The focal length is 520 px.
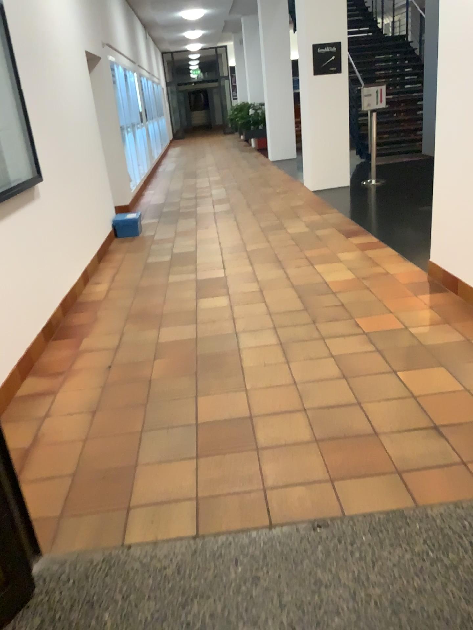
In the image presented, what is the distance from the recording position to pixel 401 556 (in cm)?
161

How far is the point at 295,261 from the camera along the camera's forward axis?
4.59 metres

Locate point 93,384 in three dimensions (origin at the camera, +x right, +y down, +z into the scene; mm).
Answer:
(-779, 417, 2883)

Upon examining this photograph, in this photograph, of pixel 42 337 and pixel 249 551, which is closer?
pixel 249 551

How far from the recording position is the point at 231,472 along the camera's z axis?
205cm

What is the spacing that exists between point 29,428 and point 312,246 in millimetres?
3191

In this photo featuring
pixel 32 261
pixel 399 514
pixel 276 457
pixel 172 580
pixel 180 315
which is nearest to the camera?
pixel 172 580

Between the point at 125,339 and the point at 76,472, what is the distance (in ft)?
4.35

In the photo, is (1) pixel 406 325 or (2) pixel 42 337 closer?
(1) pixel 406 325

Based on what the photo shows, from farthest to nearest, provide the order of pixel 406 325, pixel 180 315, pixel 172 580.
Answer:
pixel 180 315
pixel 406 325
pixel 172 580

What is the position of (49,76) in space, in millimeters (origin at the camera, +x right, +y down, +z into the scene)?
(-1520, -1895, 4285)

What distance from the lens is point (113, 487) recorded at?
80.8 inches

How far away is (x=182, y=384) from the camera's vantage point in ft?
9.11

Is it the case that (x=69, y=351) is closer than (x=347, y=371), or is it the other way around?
(x=347, y=371)

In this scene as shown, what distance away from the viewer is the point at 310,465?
2.04 meters

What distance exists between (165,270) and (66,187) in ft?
3.56

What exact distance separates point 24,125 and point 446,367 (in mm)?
2900

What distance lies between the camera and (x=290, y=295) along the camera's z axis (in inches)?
151

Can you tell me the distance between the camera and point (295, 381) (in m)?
2.67

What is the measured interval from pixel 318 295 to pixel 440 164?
1.20 metres

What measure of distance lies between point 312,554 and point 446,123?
2851 millimetres

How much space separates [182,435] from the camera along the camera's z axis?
91.6 inches

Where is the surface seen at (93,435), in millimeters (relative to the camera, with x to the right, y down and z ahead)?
(-649, 584, 2400)
